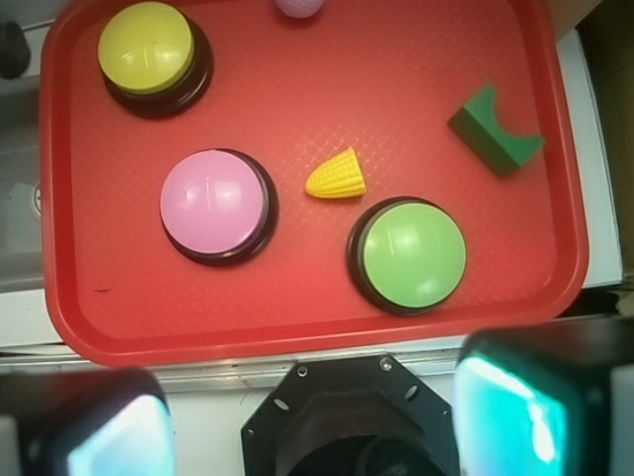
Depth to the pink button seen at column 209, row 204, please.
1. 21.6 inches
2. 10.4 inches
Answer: 2.
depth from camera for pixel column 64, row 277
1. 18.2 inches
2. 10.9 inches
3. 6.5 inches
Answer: 2.
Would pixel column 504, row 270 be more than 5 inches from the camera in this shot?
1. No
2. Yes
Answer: 2.
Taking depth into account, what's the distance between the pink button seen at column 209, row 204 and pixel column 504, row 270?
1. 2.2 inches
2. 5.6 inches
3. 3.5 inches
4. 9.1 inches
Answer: 4.
